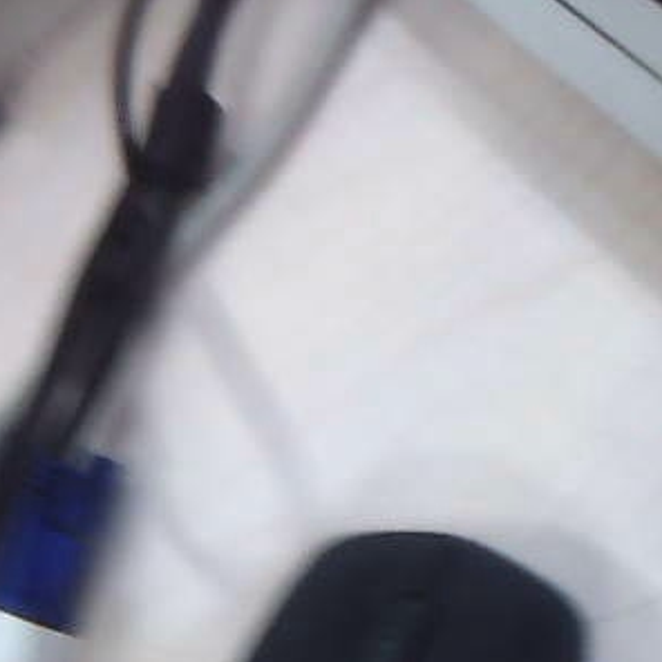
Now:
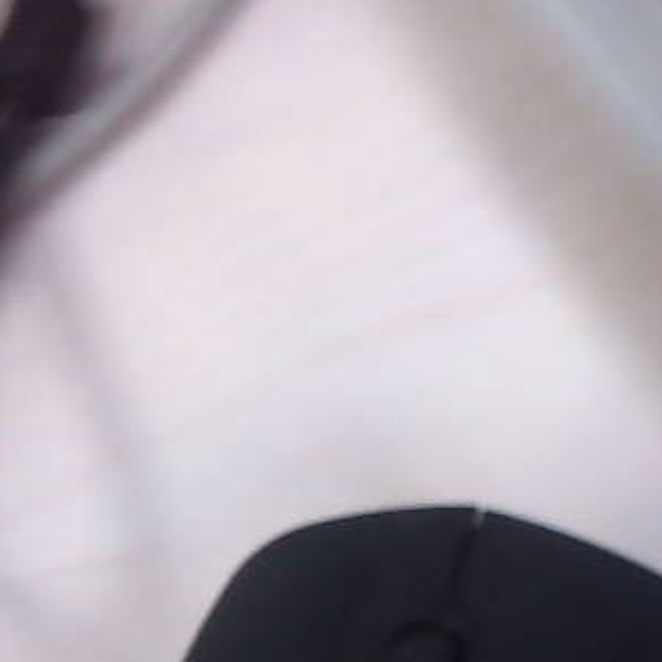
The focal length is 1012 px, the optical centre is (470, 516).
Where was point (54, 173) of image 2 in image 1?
[202, 234]
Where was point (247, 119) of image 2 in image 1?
[343, 172]
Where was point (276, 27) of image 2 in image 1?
[358, 98]
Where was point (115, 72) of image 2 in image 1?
[238, 153]
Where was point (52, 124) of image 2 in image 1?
[195, 199]
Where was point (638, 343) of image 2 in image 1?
out of view
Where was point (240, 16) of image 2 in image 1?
[329, 94]
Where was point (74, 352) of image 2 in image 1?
[230, 371]
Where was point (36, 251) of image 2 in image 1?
[193, 299]
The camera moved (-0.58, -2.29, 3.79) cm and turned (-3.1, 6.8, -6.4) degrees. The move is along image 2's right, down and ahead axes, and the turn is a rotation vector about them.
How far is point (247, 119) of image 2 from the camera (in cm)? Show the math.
In image 1: (343, 172)
Lens distortion: small
Without the rotation = (343, 172) rotated by (3.1, -6.8, 6.4) degrees = (259, 83)
Parallax in y = 83 - 119 = -36 px
Pixels from centre = 83 - 516 = -433 px
Depth = (focal length · move down - pixels from centre · move ahead) / parallax = (1012 · (-2.29) - (-433) · 3.79) / (-36) = (-2317.48 - (-1641.07)) / (-36) = -676.41 / (-36) = 18.8 cm
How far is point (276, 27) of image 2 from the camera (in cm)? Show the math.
In image 1: (358, 98)
Lens distortion: small
Without the rotation = (358, 98) rotated by (3.1, -6.8, 6.4) degrees = (283, 7)
Parallax in y = 7 - 27 = -20 px
Pixels from centre = 7 - 516 = -509 px
Depth = (focal length · move down - pixels from centre · move ahead) / parallax = (1012 · (-2.29) - (-509) · 3.79) / (-20) = (-2317.48 - (-1929.11)) / (-20) = -388.37 / (-20) = 19.4 cm
